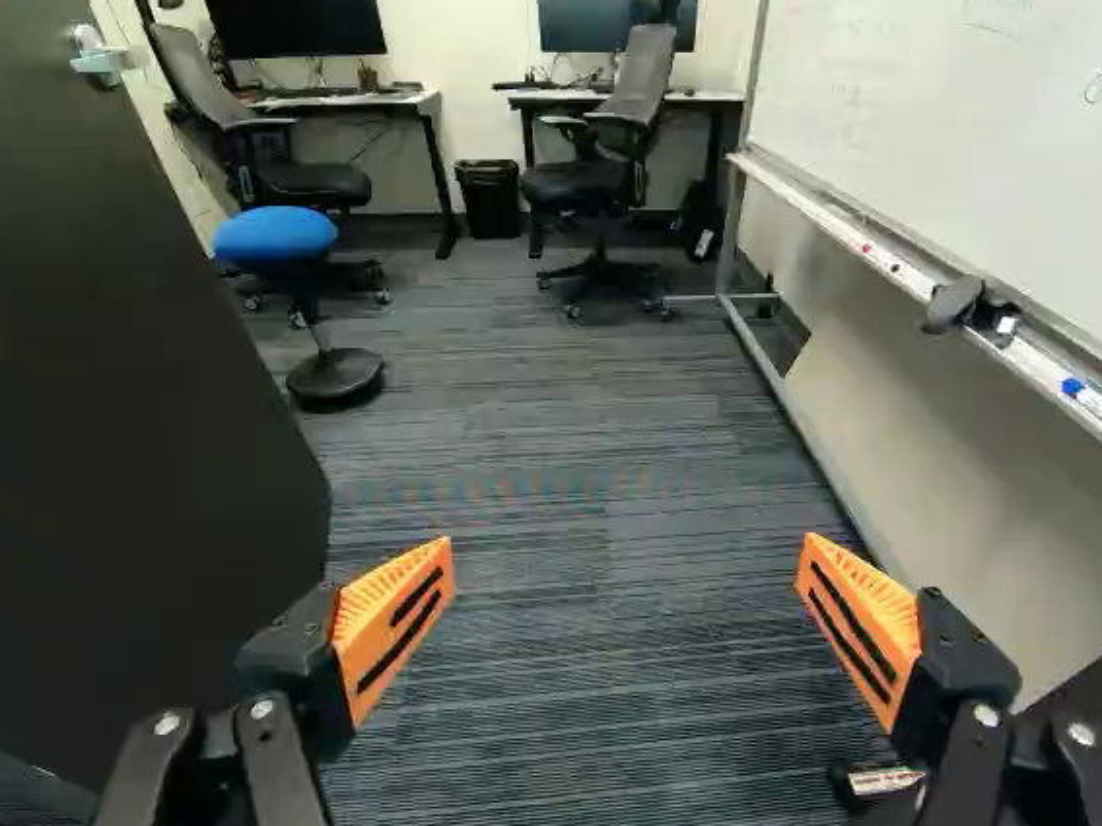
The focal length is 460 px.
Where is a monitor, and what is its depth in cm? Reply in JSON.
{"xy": [276, 10], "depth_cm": 216.0}
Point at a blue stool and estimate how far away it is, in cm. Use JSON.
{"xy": [276, 243], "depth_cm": 123.8}
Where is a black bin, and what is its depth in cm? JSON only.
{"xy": [488, 181], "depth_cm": 274.8}
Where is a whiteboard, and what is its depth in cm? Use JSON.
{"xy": [1015, 111], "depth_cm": 65.9}
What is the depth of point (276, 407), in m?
1.018
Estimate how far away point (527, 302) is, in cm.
226.6
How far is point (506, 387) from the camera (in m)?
1.715
